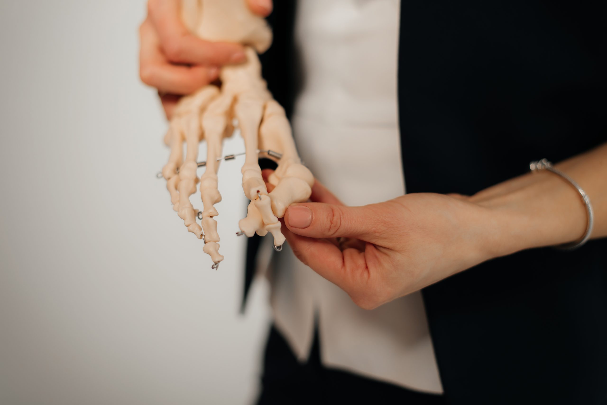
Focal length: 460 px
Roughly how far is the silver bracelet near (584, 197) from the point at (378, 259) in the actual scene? roughly 14.4 cm
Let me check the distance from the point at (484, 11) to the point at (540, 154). roughly 10.1 cm
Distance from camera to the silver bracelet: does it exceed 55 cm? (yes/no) no
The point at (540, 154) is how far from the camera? roughly 30.9 cm
